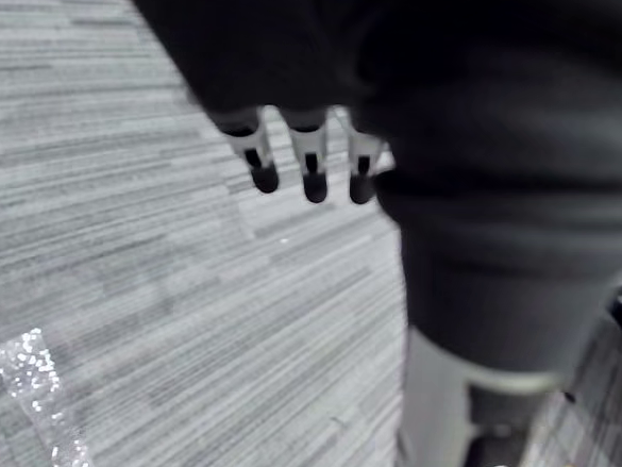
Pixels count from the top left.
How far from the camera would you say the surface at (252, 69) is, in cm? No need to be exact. Its depth is about 7 centimeters.
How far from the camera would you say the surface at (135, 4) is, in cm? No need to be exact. Its depth is about 7 centimeters.
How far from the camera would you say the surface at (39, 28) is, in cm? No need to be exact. Its depth is about 60 centimeters.
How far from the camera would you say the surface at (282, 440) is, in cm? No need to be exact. Its depth is about 49 centimeters.
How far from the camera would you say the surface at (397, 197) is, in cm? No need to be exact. Its depth is about 7 centimeters.
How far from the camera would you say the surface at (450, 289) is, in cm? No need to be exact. Its depth is about 7 centimeters.
